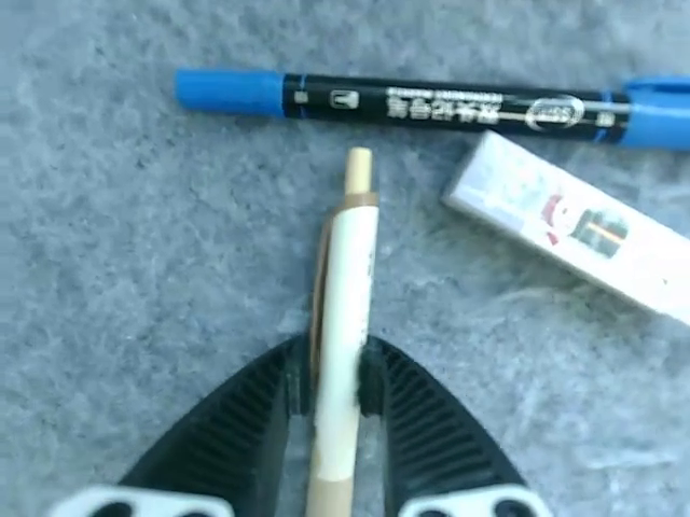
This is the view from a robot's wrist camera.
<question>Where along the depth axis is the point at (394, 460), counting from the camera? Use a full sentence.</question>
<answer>From the viewpoint of this photo, the point at (394, 460) is 86 mm away.</answer>
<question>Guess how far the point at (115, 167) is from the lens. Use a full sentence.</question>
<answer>The camera sees the point at (115, 167) at a depth of 123 mm.</answer>
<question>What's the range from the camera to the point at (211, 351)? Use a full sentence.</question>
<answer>Looking through the camera, the point at (211, 351) is about 125 mm away.</answer>
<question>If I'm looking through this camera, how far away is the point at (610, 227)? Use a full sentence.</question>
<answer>The range from the camera to the point at (610, 227) is 102 mm.</answer>
